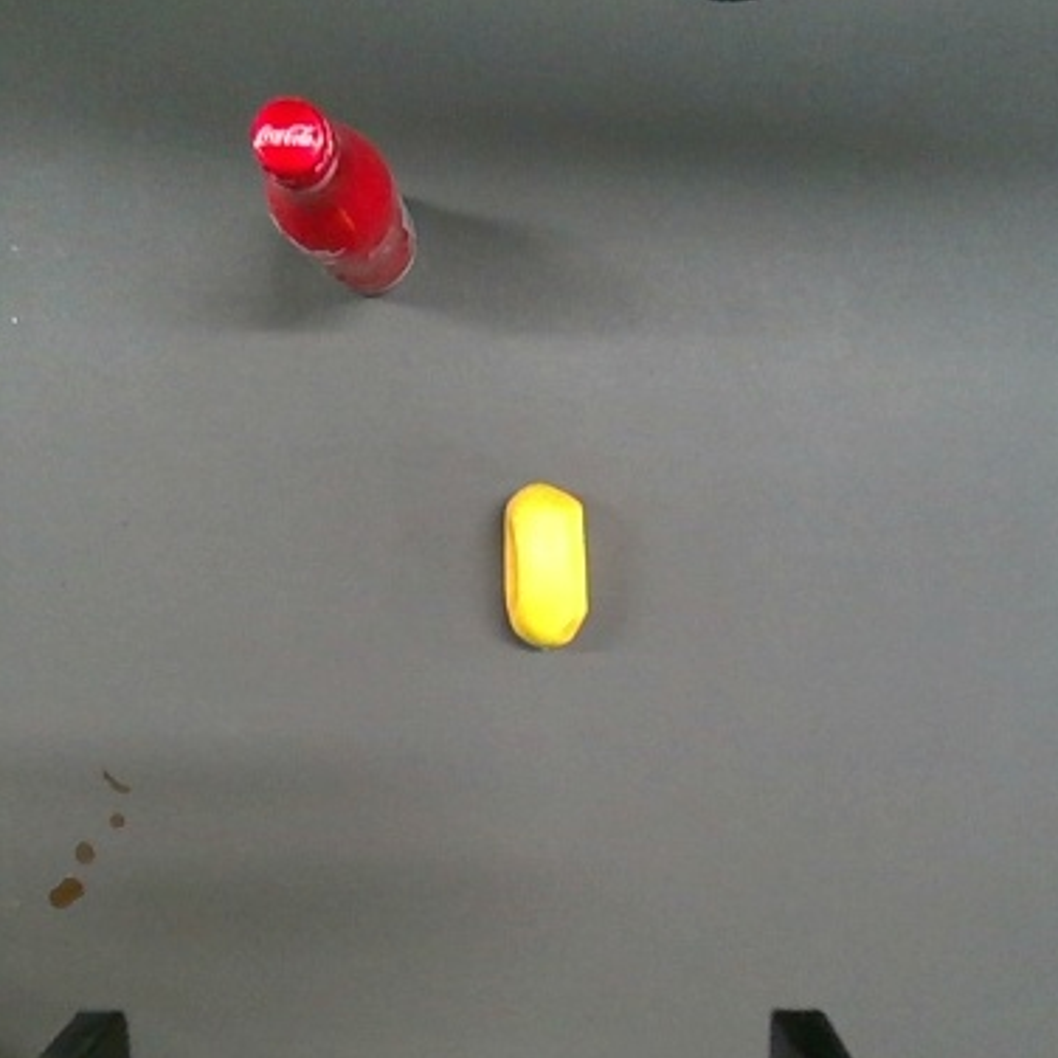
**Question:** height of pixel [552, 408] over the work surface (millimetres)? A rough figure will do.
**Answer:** 0

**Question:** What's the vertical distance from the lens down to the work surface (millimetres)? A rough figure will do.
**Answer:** 581

